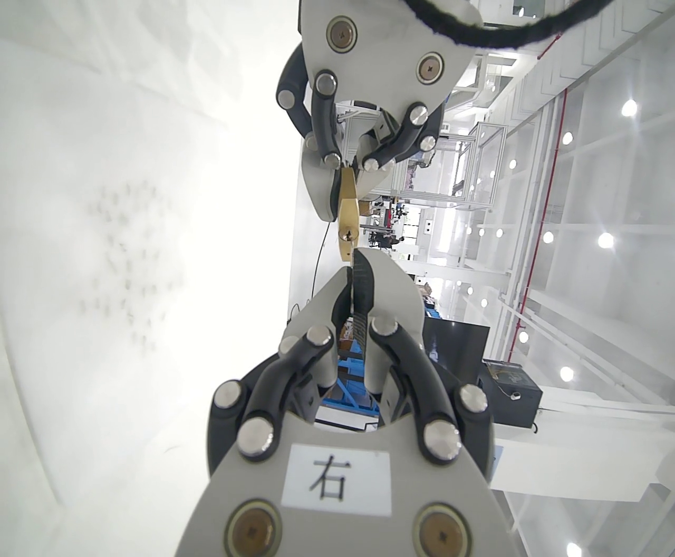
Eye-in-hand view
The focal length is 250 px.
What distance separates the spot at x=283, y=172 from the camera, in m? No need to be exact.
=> 0.4 m
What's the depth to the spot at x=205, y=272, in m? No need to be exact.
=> 0.3 m
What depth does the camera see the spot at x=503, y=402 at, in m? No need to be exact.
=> 3.0 m
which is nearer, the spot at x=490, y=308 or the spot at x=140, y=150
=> The spot at x=140, y=150
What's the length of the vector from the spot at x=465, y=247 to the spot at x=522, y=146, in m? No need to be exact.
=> 3.1 m
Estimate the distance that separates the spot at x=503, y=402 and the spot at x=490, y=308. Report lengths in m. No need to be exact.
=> 4.4 m
